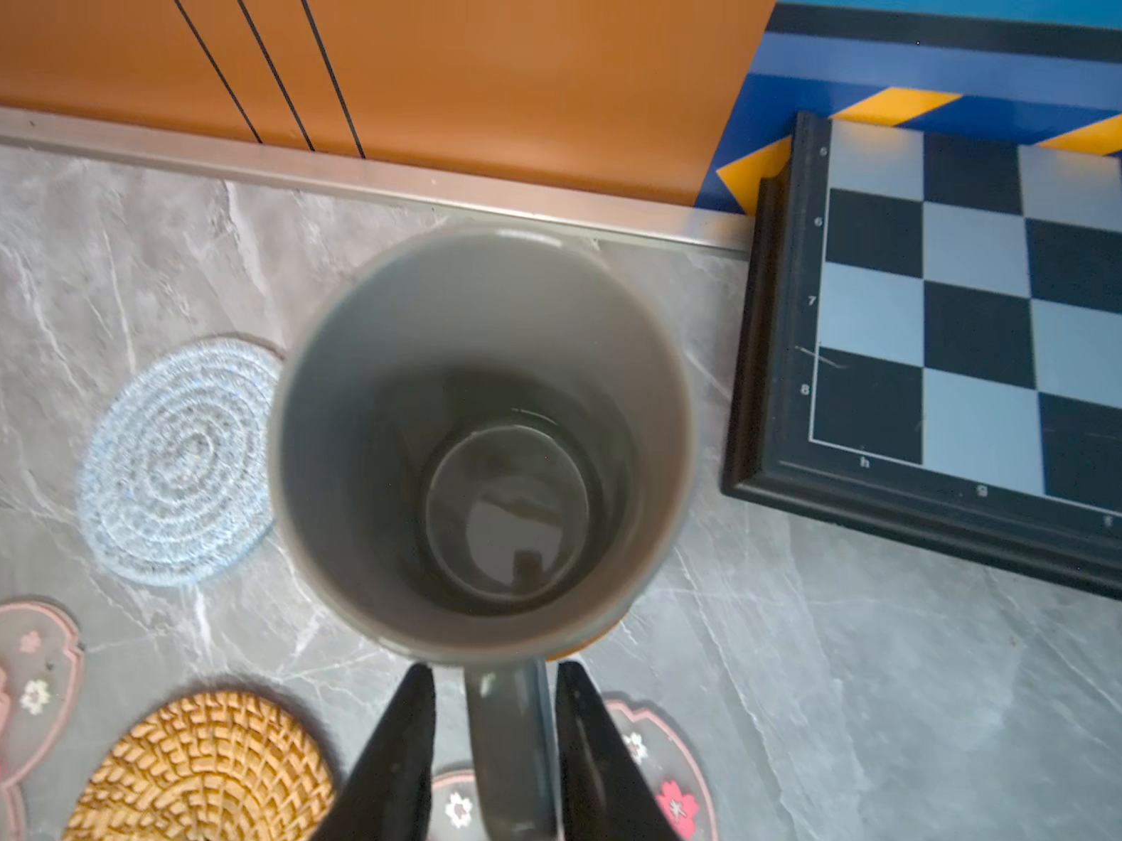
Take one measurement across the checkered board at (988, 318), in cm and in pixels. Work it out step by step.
Actual span ≈ 15.8 cm
Endpoints: (956, 552), (1012, 144)
Apparent span = √((1012 - 956)² + (552 - 144)²) = 412 px
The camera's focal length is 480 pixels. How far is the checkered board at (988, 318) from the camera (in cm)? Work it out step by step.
Distance from the camera = focal length × actual span / apparent span = 480 × 15.8 / 412 = 18.4 cm
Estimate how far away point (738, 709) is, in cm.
17.6
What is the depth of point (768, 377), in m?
0.177
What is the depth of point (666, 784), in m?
0.170
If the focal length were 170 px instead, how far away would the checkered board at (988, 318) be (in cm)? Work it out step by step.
Distance from the camera = focal length × actual span / apparent span = 170 × 15.8 / 412 = 6.5 cm
